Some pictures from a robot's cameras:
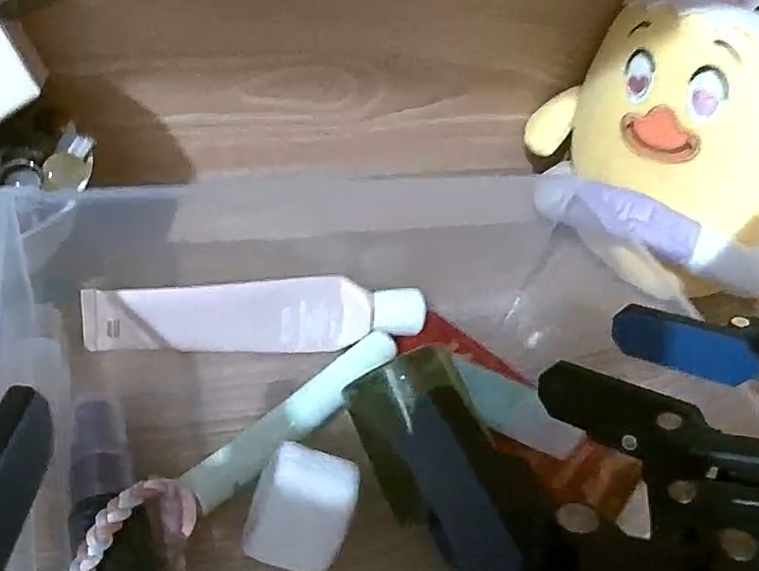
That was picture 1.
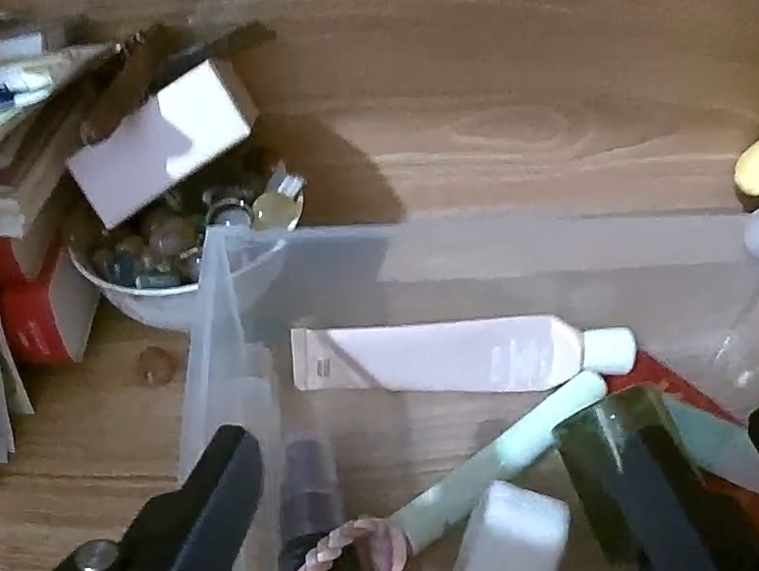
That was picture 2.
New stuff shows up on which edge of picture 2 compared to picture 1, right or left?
Left
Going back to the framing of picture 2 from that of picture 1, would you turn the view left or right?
Left
